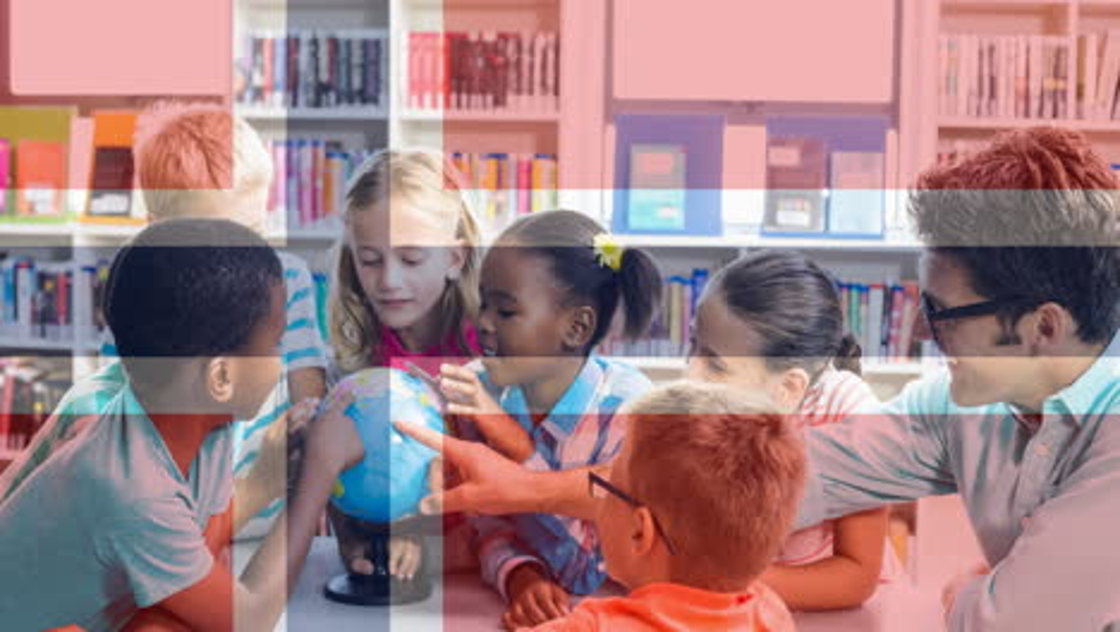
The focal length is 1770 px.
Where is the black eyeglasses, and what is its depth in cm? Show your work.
Position in the image: (968, 310)
Edges: (924, 317), (1037, 300)
Size in the image = √((1037 - 924)² + (317 - 300)²) = 114 px
True size ≈ 12.7 cm
Depth = focal length × true size / size in the image = 1770 × 12.7 / 114 = 197.2 cm
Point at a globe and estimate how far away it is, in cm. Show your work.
Position in the image: (386, 444)
Edges: (379, 523), (393, 369)
Size in the image = √((393 - 379)² + (523 - 369)²) = 155 px
True size ≈ 17.7 cm
Depth = focal length × true size / size in the image = 1770 × 17.7 / 155 = 202.1 cm
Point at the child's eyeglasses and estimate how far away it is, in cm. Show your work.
Position in the image: (628, 499)
Edges: (587, 475), (676, 549)
Size in the image = √((676 - 587)² + (549 - 475)²) = 116 px
True size ≈ 12.9 cm
Depth = focal length × true size / size in the image = 1770 × 12.9 / 116 = 196.8 cm
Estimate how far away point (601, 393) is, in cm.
213.0
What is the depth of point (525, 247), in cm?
216.0
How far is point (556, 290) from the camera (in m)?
2.141
